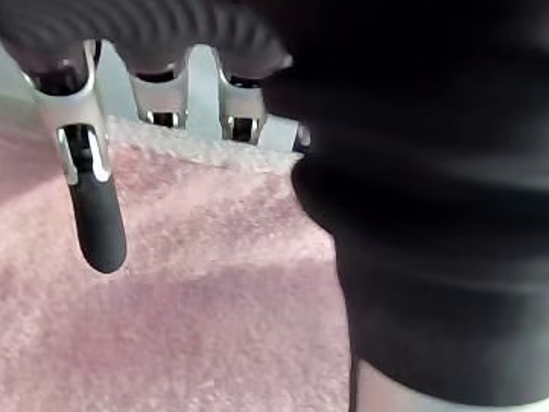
Q: Please tell me the depth of the spot at column 361, row 304 as seen from the camera.
A: 67 millimetres.
Q: Check whether the distance from the camera to the spot at column 84, row 189 is below 80 millimetres. (Y/N)
A: N.
Q: Does the camera see the spot at column 184, row 365 from a shorter distance than the spot at column 473, row 234? (Y/N)
A: N.
Q: closer to camera: the spot at column 441, row 373 or the spot at column 256, row 32?
A: The spot at column 441, row 373.
Q: The spot at column 126, row 25 closer than 170 millimetres to the lens? (Y/N)
A: Y.
